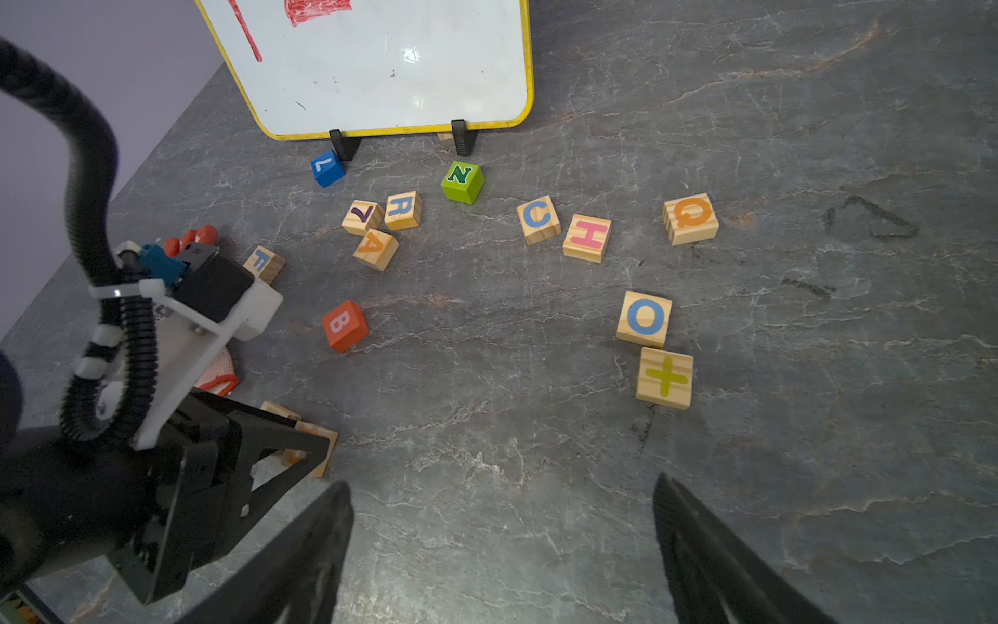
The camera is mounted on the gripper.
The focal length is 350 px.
sideways move to the blue cube seen at [327, 170] ... left by 7.6 inches
forward TCP travel left to the blue cube seen at [327, 170] ... 13.3 inches
the block seen at [667, 369] lateral position vs fingertips ... right by 4.0 inches
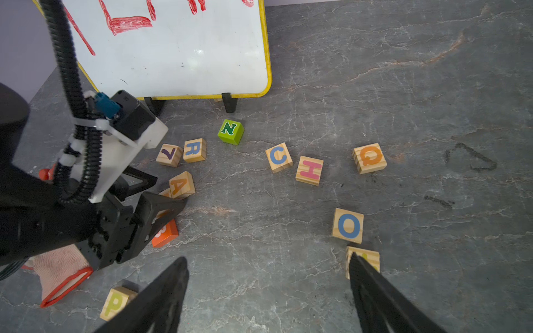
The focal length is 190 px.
sideways move to the block seen at [369, 157] ... right by 4.9 inches
forward TCP travel left to the block seen at [369, 157] ... 5.8 inches
